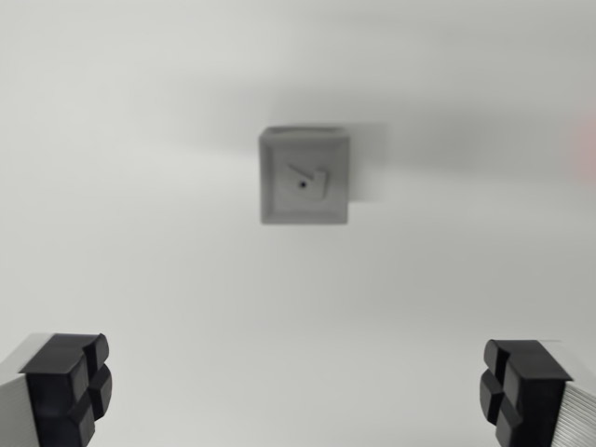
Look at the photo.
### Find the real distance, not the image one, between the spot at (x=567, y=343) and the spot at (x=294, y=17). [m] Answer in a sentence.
The distance of the spot at (x=567, y=343) from the spot at (x=294, y=17) is about 0.316m.

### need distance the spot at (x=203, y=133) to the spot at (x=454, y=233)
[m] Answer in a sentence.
The distance from the spot at (x=203, y=133) to the spot at (x=454, y=233) is 0.194m.

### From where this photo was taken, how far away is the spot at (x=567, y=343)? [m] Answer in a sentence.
In camera coordinates, the spot at (x=567, y=343) has a depth of 0.369m.

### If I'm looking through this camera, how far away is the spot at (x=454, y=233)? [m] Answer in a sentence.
Judging by eye, the spot at (x=454, y=233) is 0.345m from the camera.

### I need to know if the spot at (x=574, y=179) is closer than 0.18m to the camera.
no

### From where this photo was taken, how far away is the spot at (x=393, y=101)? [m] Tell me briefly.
The camera is separated from the spot at (x=393, y=101) by 0.320m.

